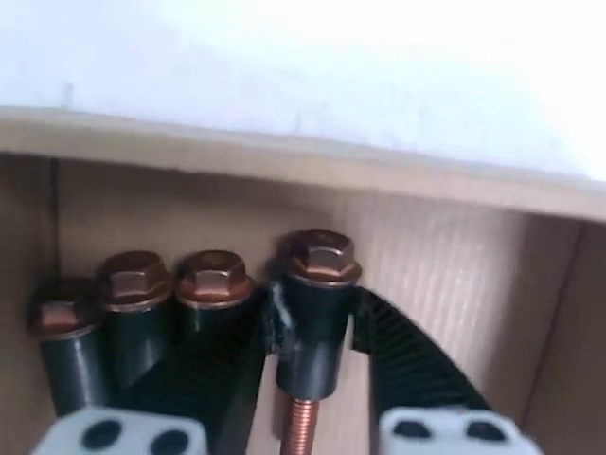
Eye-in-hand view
From the viewpoint of this photo, point <416, 309> is 14.0cm away.
Taking depth into account, point <511, 193> and point <462, 81> are 5.6cm apart.
The depth of point <504, 90> is 11.8cm.
The depth at point <486, 415> is 7.7cm.
Looking through the camera, point <511, 193> is about 7.3cm away.
Point <15, 122> sits 6.7cm from the camera.
